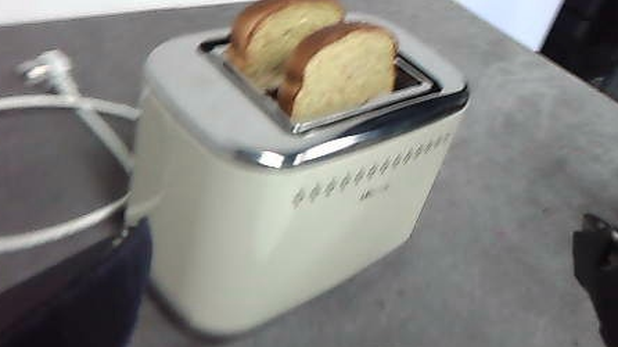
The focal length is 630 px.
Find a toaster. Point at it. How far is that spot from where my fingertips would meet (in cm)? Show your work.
Where the fingertips would meet: at (365, 237), depth ≈ 13.3 cm
Toaster: at (268, 207), depth ≈ 40.1 cm
Forward = object depth - fingertip depth = 40.1 - 13.3 = 26.8 cm
Right of the fingertips ≈ -6.3 cm
Down from the fingertips ≈ 3.5 cm
Straight-line distance = √(forward² + right² + down²) = √(26.8² + (-6.3)² + 3.5²) = 27.8 cm
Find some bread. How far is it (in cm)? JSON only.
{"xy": [270, 27], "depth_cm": 45.4}
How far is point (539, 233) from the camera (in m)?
0.691
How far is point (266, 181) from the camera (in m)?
0.388
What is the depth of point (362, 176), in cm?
44.6
